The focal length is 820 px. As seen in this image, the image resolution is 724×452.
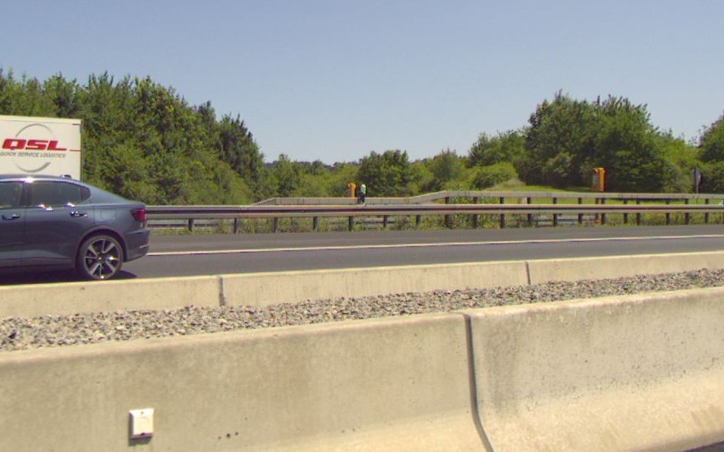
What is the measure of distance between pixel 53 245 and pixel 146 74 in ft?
197

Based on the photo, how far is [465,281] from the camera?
7909 mm

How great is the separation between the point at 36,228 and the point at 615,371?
26.7 feet

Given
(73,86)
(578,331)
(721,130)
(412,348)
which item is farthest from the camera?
(721,130)

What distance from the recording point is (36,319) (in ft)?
16.0

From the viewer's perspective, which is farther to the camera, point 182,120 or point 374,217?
point 182,120

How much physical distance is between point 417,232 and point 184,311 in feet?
55.4

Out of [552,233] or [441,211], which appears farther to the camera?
[441,211]

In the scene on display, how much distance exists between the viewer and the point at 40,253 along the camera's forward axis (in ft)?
35.2

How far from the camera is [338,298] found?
6488mm

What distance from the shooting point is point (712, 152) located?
8328 centimetres

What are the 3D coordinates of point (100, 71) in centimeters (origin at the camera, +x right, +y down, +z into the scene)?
(-2194, -1240, 6575)

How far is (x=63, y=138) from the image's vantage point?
26.9m

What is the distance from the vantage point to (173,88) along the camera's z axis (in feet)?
235

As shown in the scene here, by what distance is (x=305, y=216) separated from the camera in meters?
25.2

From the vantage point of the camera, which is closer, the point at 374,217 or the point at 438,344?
the point at 438,344

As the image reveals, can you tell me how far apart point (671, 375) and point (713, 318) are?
63 cm

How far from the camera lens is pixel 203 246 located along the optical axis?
489 inches

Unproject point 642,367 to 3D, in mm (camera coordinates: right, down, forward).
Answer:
(1563, 774, 5179)

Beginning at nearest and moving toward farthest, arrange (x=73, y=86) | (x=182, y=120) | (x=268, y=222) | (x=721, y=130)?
(x=268, y=222) < (x=73, y=86) < (x=182, y=120) < (x=721, y=130)

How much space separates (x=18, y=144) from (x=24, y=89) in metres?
36.7

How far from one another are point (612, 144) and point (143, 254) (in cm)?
6763

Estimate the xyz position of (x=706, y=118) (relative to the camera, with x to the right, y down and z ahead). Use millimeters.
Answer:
(31904, -10012, 84968)
